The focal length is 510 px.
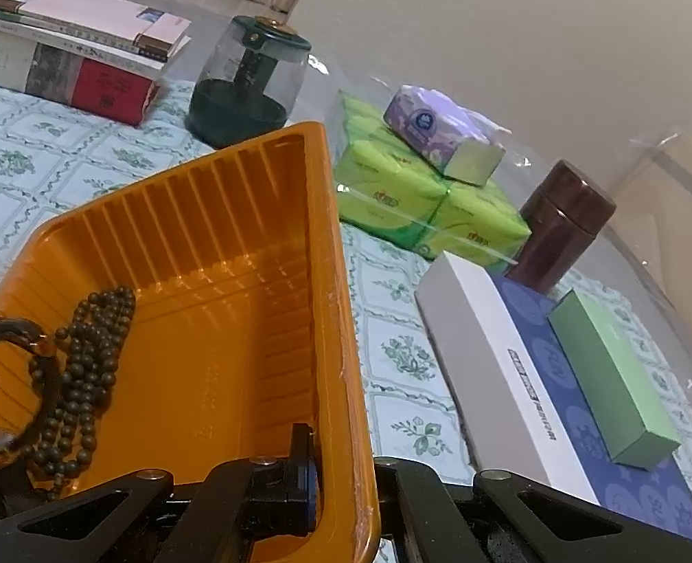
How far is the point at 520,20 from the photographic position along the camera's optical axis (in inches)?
50.91

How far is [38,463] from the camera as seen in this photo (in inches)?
7.96

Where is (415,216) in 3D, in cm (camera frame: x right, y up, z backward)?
(8.1, 7.6, -59.1)

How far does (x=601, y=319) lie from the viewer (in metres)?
0.492

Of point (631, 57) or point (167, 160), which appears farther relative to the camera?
point (631, 57)

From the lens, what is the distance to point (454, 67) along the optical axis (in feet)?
4.493

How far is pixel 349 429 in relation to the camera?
0.109m

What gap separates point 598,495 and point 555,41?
1.398 m

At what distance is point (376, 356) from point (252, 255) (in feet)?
0.511

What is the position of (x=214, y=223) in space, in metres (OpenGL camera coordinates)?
(-0.082, 0.037, -0.312)

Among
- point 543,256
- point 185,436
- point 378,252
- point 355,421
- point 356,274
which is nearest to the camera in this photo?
point 355,421

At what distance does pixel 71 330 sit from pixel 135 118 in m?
0.359

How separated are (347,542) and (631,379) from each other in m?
0.431

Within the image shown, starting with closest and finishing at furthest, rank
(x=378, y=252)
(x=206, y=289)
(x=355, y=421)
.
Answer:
(x=355, y=421) → (x=206, y=289) → (x=378, y=252)

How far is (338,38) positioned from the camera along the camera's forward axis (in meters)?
1.309

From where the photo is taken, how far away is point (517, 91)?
141.5 centimetres

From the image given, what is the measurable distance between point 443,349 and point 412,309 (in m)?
0.056

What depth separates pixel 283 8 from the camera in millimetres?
1808

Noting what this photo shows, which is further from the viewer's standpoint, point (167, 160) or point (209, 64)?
point (209, 64)

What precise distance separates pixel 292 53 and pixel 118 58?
199 mm

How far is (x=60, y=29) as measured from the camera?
0.462 metres

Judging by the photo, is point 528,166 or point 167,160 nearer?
point 167,160

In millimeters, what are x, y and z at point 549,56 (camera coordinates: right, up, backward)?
(614, 682, -1354)
